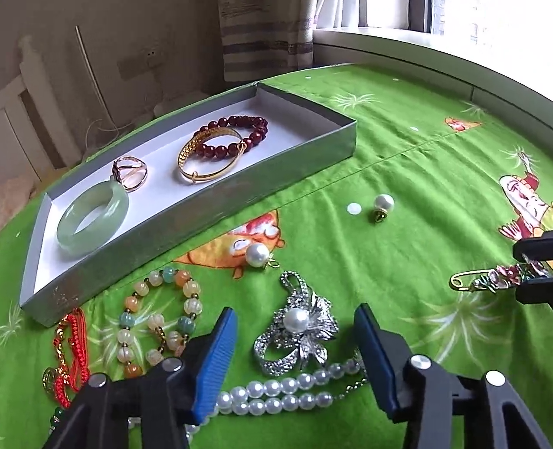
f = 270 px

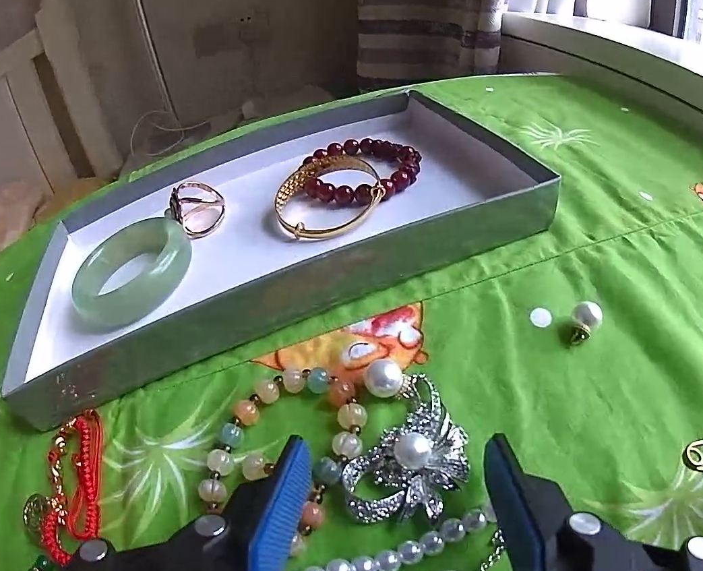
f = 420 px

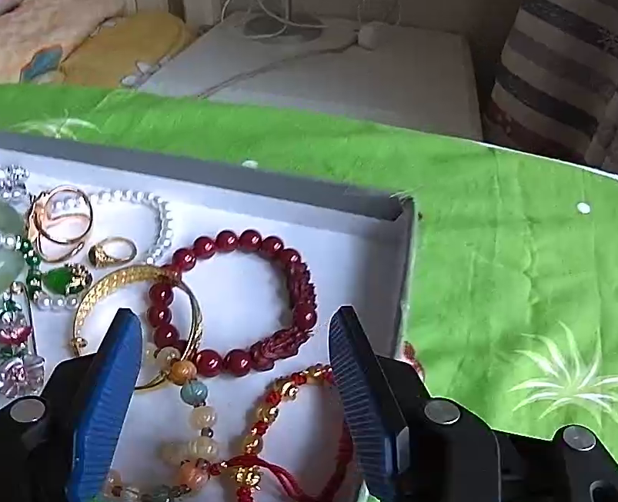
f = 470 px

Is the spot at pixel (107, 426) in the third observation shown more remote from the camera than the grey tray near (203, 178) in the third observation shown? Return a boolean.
False
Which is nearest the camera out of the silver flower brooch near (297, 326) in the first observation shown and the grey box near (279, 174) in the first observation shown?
The silver flower brooch.
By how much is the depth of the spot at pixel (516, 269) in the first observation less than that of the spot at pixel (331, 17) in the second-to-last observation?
797 millimeters.
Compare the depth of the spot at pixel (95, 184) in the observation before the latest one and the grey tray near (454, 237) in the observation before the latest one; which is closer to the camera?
The grey tray near (454, 237) in the observation before the latest one.
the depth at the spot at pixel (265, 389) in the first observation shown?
99 millimeters.
